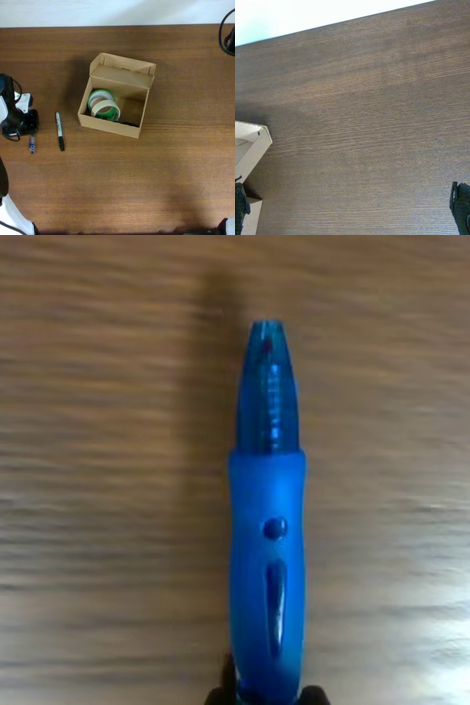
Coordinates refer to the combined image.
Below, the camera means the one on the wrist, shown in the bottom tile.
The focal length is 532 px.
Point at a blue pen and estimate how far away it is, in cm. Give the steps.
Location: (270, 545)
Opposite edges: (231, 571), (304, 571)
Apparent size = 304 - 231 = 73 px
True size: about 1.1 cm
Distance from the camera = focal length * true size / apparent size = 532 * 1.1 / 73 = 8.0 cm
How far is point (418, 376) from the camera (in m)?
0.08
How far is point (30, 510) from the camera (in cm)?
8.1
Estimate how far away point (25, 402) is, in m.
0.07
